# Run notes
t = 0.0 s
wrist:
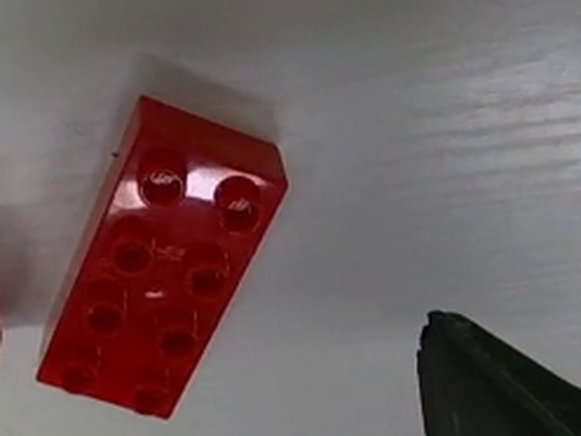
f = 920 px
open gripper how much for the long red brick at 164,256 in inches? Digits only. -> 1.2
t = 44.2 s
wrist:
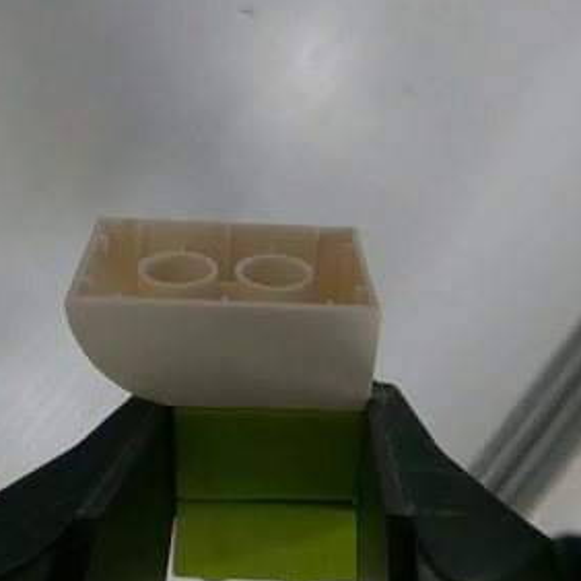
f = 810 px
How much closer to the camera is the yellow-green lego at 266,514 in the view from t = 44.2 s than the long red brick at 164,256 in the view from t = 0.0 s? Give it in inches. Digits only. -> 1.6
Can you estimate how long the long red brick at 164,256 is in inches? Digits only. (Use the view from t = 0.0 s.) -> 2.6
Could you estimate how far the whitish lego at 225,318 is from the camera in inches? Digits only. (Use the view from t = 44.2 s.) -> 4.8
